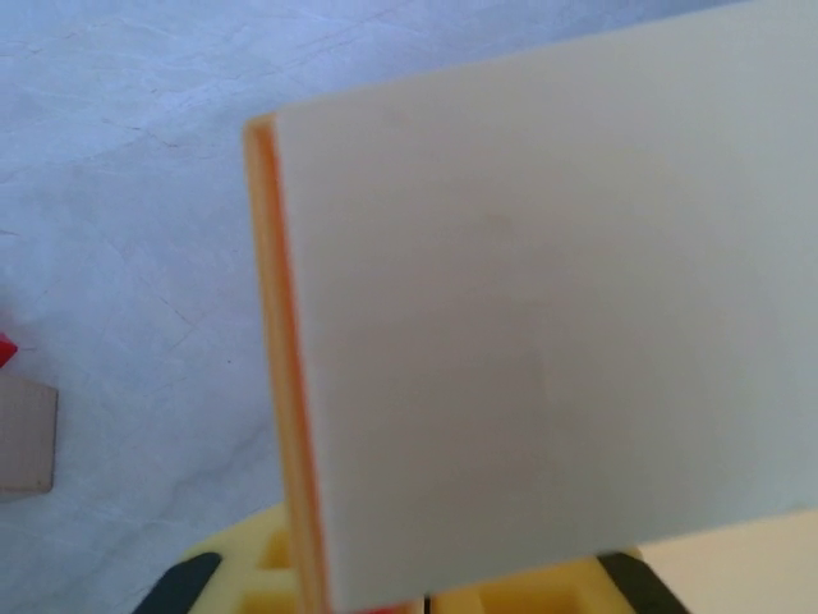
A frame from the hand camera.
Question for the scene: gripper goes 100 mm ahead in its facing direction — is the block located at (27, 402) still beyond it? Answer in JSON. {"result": false}
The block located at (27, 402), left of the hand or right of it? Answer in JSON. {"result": "left"}
